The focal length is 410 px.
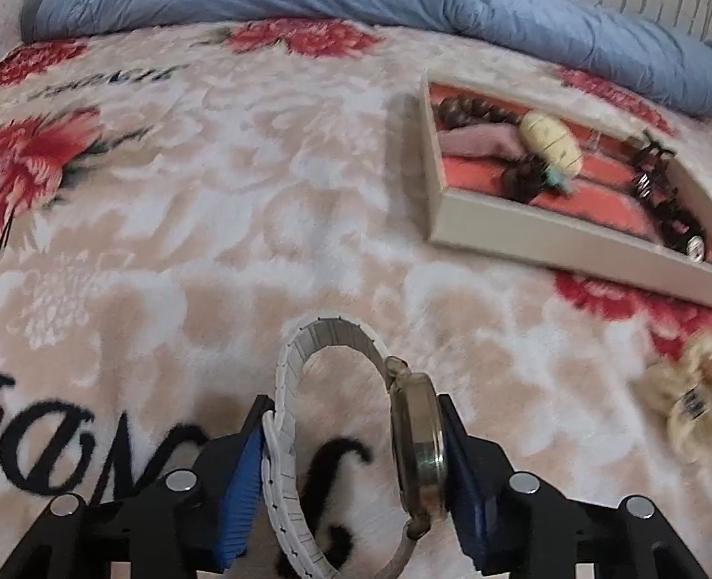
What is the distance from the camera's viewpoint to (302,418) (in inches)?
6.02

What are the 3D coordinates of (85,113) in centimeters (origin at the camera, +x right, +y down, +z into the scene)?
(-27.3, -18.2, 31.8)

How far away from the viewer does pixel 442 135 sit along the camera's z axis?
0.30 m

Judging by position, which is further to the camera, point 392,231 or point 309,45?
point 309,45

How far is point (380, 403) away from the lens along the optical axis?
161 mm

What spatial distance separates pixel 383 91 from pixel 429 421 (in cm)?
37.7

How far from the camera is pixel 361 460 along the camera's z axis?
0.14 m

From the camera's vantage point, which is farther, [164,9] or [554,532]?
[164,9]

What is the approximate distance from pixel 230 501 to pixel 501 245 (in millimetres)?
197

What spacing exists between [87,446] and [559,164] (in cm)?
34.2

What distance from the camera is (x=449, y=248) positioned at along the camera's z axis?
229mm

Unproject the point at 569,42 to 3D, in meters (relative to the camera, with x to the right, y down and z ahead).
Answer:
(0.437, -0.510, 0.635)

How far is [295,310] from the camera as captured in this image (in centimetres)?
18.6

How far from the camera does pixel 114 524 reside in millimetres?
61

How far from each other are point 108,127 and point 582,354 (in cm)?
40.1

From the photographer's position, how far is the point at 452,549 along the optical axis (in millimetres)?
122

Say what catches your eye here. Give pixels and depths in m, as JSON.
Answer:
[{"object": "flowery blanket", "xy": [121, 253], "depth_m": 0.198}, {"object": "watch", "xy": [353, 464], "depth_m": 0.143}]

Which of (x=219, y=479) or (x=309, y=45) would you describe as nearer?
(x=219, y=479)
